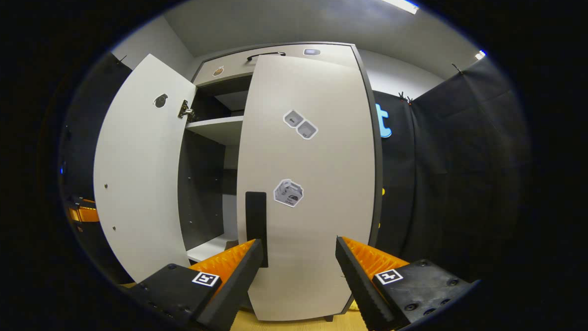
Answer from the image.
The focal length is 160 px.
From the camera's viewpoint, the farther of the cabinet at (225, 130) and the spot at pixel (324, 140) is the cabinet at (225, 130).
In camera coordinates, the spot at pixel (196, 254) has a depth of 34.4 cm.
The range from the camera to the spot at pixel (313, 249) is 26.2 cm.
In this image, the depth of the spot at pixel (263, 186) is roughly 27.9 cm.
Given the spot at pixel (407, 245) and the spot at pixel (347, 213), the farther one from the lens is the spot at pixel (407, 245).
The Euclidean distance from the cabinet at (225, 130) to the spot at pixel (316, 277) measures 51.2 cm.
